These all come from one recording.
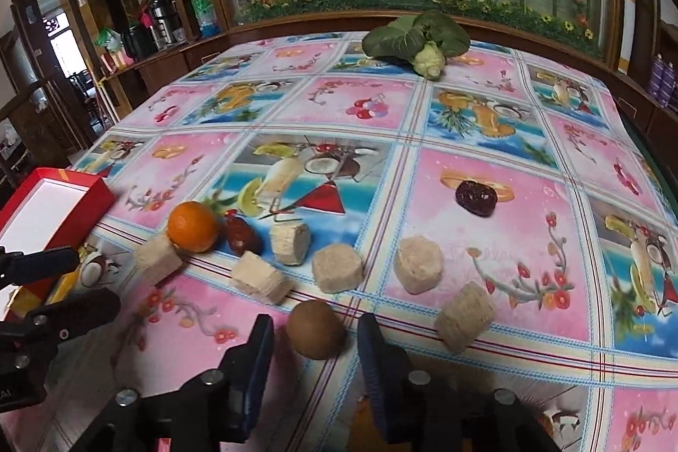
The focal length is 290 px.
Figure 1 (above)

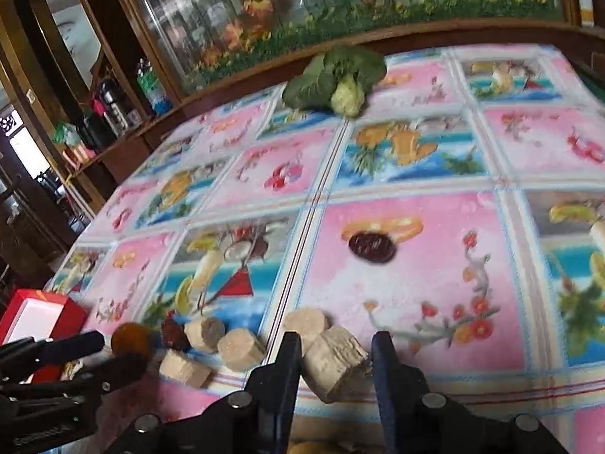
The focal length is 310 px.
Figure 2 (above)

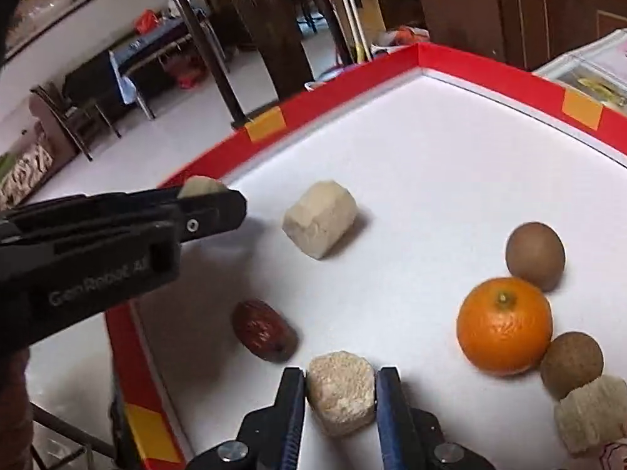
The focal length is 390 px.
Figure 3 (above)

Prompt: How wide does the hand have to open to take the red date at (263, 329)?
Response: 1.9 cm

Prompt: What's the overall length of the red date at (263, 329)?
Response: 2.9 cm

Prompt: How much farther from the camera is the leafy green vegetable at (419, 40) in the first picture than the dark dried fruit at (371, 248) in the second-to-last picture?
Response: 8.9 cm

